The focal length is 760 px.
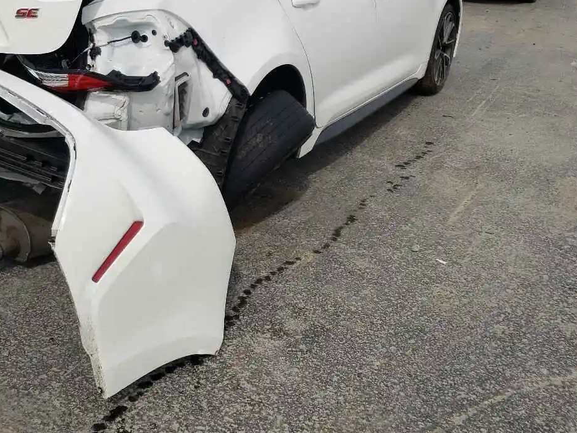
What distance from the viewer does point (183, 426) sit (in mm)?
2503

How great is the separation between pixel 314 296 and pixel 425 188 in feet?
4.83

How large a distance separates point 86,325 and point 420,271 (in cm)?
170

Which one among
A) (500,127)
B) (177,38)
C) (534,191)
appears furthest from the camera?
(500,127)

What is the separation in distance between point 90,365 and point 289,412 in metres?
0.74

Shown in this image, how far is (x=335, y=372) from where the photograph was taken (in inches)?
110

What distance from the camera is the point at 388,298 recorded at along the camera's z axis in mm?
3308

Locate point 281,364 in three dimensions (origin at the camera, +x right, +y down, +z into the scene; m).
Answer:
(-0.03, 0.54, 2.84)

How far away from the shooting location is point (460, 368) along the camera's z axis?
288cm

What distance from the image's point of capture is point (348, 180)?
14.8 feet

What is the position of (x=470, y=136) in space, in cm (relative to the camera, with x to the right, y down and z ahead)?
(129, -57, 543)

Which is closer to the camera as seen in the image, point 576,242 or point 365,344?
point 365,344

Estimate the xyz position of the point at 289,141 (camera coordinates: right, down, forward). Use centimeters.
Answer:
(0, -35, 353)

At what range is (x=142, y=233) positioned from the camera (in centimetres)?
242

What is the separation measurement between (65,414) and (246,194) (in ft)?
4.32

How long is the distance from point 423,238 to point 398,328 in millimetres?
875

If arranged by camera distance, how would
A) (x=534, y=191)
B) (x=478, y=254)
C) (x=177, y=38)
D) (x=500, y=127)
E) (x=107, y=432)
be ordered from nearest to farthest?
(x=107, y=432) < (x=177, y=38) < (x=478, y=254) < (x=534, y=191) < (x=500, y=127)

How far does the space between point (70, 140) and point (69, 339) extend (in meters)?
0.82

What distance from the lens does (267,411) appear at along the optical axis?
2.60 meters

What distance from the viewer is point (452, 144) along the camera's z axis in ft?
17.3

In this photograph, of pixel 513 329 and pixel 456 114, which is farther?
pixel 456 114

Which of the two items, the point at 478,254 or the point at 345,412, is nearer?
the point at 345,412

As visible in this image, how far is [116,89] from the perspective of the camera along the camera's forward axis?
283cm
